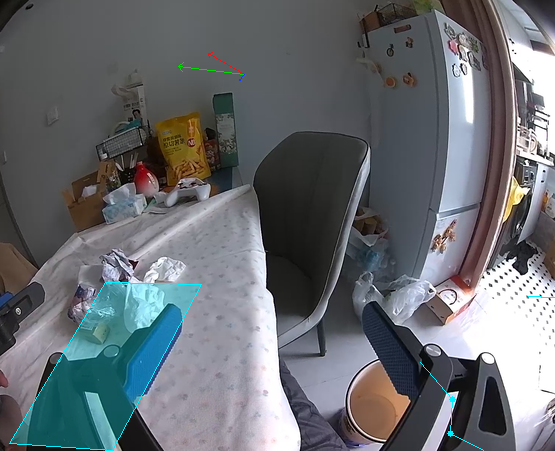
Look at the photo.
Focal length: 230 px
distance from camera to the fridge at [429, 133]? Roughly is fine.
Approximately 0.71 meters.
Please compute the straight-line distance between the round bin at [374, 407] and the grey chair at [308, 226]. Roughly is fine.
Close to 0.65 meters.
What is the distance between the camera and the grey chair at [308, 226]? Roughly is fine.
0.73 meters.
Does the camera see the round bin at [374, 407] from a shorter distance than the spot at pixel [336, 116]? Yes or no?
yes
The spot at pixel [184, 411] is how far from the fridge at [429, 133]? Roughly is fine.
I get 1.06 meters.
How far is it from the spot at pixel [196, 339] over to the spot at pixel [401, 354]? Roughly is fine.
roughly 0.25 meters
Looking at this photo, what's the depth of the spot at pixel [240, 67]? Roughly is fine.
The spot at pixel [240, 67] sits about 0.88 meters away.
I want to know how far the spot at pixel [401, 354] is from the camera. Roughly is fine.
Close to 0.07 meters.
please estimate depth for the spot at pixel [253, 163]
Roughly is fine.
Looks like 1.11 meters.
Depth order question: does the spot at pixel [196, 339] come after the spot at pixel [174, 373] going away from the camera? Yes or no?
yes
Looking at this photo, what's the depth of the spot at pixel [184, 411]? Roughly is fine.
Close to 0.16 meters.
